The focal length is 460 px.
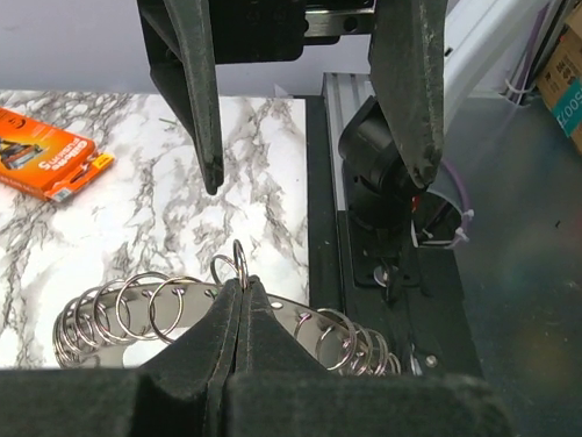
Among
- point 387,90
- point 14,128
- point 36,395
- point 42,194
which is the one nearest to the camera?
point 36,395

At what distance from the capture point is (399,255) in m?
0.51

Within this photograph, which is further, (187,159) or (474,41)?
(187,159)

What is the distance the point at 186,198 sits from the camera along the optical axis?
55.8 centimetres

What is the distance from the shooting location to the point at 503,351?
44.4 centimetres

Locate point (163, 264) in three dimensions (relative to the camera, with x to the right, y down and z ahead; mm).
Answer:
(-140, 50, 489)

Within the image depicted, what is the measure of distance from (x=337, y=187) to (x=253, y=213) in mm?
112

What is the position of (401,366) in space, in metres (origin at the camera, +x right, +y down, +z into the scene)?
(0.103, 0.140, 0.429)

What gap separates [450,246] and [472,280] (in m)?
0.05

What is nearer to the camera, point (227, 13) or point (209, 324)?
point (209, 324)

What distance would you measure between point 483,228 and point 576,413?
216 millimetres

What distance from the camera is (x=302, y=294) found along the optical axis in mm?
475

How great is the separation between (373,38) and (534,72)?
2.149ft

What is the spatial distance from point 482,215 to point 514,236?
0.04 m

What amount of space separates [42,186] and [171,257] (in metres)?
0.19

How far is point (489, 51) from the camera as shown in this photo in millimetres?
408

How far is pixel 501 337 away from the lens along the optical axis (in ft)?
1.49

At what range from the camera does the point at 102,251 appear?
0.50m

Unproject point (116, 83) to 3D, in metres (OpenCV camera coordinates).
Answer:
(-0.290, -0.225, 0.746)

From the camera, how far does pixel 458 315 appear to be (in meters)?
0.47

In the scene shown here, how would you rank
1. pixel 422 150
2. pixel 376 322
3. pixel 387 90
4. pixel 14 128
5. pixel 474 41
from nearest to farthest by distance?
pixel 422 150 → pixel 387 90 → pixel 474 41 → pixel 376 322 → pixel 14 128

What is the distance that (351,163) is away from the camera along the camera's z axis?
464 mm
